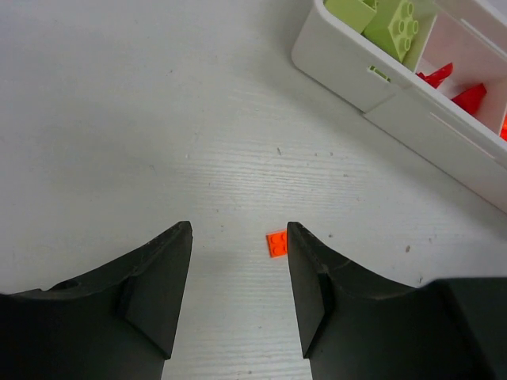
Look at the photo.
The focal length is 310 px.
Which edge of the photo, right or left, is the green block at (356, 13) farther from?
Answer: left
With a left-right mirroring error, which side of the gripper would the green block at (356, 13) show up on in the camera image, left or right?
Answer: left
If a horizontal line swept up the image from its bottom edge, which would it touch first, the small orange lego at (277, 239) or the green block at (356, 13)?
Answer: the small orange lego
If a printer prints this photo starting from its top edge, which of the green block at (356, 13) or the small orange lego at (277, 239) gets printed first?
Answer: the green block
